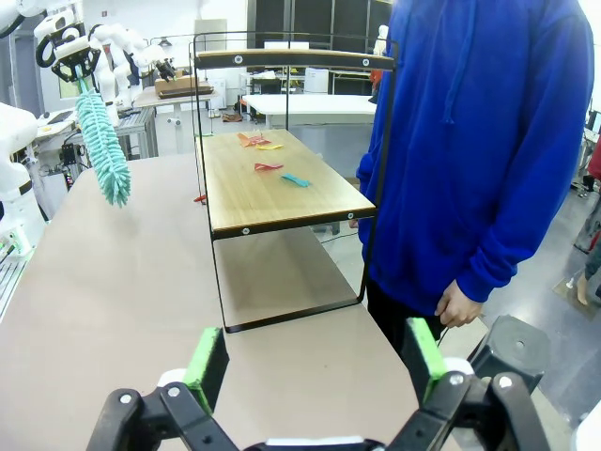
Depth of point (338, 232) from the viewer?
95.0 in
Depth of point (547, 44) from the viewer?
11.3 in
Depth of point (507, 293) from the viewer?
67.8 in
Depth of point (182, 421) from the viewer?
3.2 in
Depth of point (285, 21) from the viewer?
256.0 in
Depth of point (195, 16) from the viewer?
197.0 in
